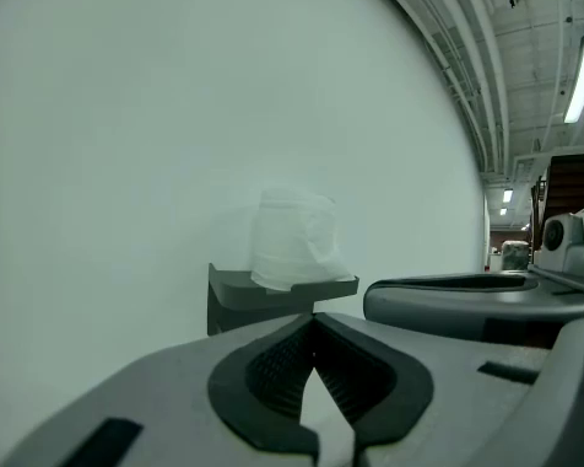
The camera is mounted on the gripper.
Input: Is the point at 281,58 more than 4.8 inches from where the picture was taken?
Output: yes
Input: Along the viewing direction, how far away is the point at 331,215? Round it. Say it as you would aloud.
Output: eight inches
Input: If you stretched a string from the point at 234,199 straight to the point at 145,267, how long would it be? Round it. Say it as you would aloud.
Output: five inches
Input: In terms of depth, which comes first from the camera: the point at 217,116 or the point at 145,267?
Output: the point at 145,267
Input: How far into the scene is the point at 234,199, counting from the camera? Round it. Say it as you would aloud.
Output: nine inches
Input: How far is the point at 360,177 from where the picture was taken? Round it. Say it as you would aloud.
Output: fourteen inches
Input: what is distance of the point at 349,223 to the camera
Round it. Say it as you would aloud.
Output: thirteen inches
